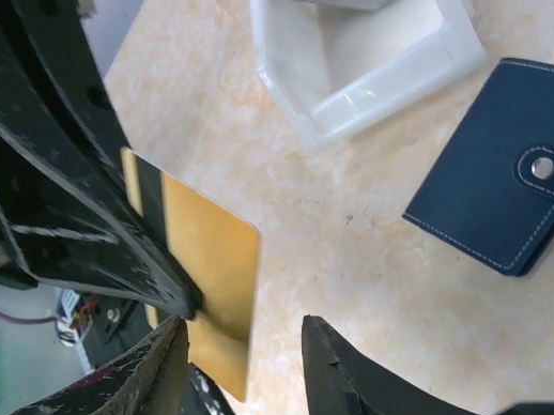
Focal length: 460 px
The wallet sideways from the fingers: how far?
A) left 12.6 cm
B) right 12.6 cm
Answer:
B)
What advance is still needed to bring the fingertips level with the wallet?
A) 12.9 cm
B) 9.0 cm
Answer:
B)
